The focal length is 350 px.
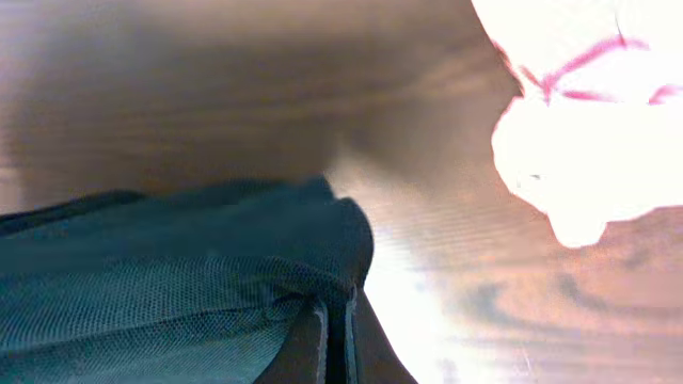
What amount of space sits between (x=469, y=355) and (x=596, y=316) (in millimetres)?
115

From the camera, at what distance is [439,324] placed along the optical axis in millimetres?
327

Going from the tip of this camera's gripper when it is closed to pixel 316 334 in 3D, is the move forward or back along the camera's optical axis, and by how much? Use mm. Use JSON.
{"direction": "back", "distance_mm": 27}

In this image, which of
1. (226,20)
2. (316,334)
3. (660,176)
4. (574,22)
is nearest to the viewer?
(316,334)

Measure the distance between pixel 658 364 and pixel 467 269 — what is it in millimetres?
171

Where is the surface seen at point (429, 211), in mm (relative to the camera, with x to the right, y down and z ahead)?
(86, 20, 328)

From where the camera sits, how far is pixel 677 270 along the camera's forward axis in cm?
28.9

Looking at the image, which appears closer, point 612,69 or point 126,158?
point 612,69

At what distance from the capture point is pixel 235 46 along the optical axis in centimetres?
36.3

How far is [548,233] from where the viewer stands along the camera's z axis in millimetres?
308

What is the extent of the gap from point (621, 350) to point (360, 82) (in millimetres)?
334

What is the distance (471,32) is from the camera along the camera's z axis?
0.318 m

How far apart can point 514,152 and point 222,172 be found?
286 millimetres

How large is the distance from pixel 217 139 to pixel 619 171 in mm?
356

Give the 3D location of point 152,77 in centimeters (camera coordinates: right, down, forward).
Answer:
(-20.8, -12.6, 38.3)

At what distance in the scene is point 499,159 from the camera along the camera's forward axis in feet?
1.009

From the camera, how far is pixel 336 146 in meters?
0.344

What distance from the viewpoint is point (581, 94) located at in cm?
26.6

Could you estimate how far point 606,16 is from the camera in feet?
0.935

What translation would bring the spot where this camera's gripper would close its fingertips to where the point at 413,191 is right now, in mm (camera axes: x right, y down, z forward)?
(72, -34, 235)

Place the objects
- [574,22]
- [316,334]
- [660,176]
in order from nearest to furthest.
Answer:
[316,334] → [660,176] → [574,22]

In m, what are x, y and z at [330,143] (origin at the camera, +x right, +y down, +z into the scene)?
(-0.008, -0.047, 0.345)

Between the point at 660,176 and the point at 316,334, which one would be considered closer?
the point at 316,334

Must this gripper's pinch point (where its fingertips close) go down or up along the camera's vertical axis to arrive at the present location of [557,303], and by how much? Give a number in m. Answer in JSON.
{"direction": "down", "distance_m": 0.066}

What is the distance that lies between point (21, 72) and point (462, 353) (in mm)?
591

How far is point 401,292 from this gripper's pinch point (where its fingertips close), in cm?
25.5

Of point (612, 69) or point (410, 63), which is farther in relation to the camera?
point (410, 63)
